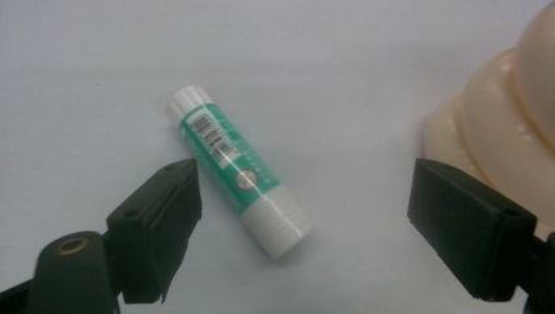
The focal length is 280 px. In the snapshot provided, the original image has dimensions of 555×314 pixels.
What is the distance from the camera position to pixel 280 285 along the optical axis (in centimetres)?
13.5

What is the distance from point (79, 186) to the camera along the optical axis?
0.464 ft

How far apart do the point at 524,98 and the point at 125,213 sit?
14.9cm

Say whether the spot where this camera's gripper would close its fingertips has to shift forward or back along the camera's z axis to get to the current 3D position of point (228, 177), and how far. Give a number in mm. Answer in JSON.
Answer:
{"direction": "forward", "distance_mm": 20}

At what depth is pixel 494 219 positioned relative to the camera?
6.6 centimetres

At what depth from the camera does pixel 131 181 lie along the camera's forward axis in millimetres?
146

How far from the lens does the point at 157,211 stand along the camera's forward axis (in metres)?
0.070

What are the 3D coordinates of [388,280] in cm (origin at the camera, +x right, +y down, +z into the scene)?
(5.7, 6.3, 14.3)

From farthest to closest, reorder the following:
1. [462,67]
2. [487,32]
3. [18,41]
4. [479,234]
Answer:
[487,32], [462,67], [18,41], [479,234]

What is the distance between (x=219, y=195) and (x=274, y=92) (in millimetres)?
77

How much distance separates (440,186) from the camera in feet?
0.273

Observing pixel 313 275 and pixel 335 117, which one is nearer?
pixel 313 275

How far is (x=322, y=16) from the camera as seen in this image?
224 mm

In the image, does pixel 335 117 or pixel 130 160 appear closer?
pixel 130 160

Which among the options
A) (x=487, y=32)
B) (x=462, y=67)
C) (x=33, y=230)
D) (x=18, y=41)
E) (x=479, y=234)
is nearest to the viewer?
(x=479, y=234)

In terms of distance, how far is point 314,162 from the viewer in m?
0.166

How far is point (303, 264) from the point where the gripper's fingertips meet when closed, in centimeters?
5.5

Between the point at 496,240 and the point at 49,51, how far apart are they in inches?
9.27

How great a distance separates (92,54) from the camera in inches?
6.98

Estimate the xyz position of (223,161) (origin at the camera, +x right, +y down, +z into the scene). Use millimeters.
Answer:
(-25, 2, 134)

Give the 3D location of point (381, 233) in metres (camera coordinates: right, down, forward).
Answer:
(0.057, 0.042, 0.154)

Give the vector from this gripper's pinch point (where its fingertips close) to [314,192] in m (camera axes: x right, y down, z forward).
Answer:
(0.011, 0.014, 0.046)

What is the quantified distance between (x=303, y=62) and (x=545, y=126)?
0.136 m

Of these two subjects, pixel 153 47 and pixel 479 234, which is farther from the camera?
pixel 153 47

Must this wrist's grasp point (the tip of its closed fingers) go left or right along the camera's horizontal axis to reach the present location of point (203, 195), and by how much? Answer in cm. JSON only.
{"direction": "left", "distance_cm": 4.9}

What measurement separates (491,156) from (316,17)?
159 millimetres

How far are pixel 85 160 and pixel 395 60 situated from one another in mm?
216
